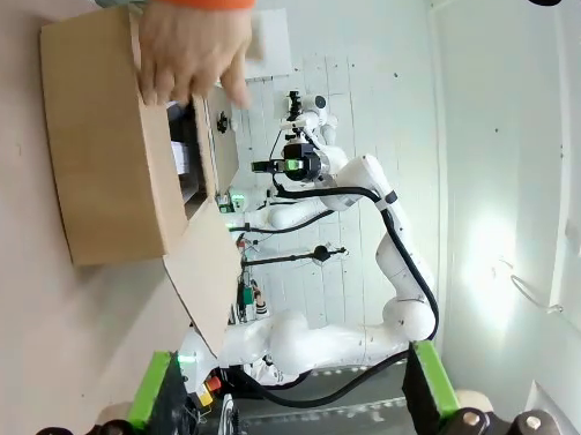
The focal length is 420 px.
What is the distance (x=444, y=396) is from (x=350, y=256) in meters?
3.52

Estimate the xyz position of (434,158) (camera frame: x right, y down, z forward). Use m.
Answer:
(1.183, -0.482, 3.276)

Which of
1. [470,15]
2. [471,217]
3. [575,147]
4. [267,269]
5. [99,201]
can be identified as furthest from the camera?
[267,269]

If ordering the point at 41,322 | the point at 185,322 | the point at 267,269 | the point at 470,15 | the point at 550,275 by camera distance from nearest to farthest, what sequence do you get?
the point at 41,322 → the point at 185,322 → the point at 550,275 → the point at 470,15 → the point at 267,269

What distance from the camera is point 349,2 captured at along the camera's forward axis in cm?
294.8

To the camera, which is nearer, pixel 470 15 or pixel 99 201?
pixel 99 201

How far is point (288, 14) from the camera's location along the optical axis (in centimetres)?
301.5

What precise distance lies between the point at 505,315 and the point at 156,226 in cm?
270.5

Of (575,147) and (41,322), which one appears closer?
(41,322)

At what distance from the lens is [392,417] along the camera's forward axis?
326.8cm

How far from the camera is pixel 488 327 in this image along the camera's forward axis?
2752mm

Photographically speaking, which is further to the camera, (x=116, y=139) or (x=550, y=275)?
(x=550, y=275)

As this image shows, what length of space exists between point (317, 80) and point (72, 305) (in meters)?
3.06

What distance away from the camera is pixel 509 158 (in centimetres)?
226.3

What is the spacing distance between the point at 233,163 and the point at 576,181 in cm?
198.6

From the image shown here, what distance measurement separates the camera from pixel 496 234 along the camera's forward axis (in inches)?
100.93

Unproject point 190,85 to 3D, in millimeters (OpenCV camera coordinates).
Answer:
(-86, -115, 344)

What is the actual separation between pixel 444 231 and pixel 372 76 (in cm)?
142.8

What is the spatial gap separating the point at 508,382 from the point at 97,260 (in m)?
2.84

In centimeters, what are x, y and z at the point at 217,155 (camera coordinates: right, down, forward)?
(-36.5, -31.6, 207.6)

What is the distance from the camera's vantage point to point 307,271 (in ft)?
11.88

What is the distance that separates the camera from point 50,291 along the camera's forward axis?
334 millimetres

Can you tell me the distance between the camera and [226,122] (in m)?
2.44
